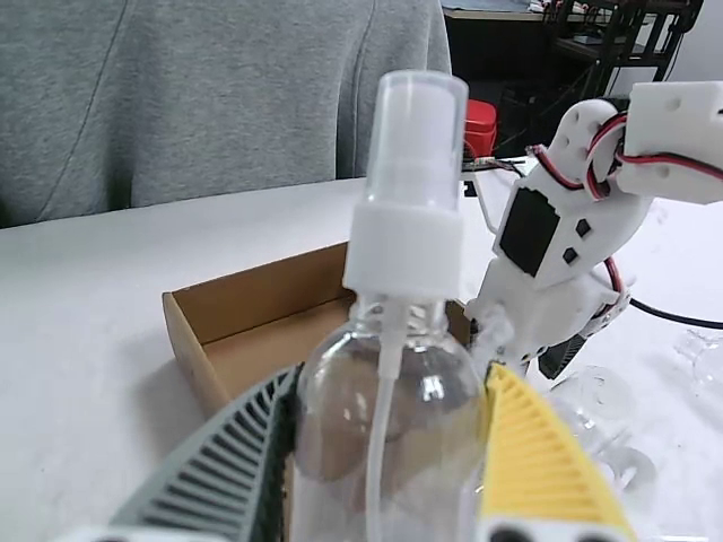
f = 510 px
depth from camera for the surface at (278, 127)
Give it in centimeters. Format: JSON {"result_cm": 49.0}
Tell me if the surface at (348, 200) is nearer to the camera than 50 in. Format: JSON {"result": true}
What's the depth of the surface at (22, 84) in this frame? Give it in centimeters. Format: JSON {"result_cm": 38.4}
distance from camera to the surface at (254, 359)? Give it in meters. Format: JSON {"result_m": 0.337}
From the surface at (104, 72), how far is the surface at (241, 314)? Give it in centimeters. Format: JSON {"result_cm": 22.8}
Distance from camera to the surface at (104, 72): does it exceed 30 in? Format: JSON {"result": false}
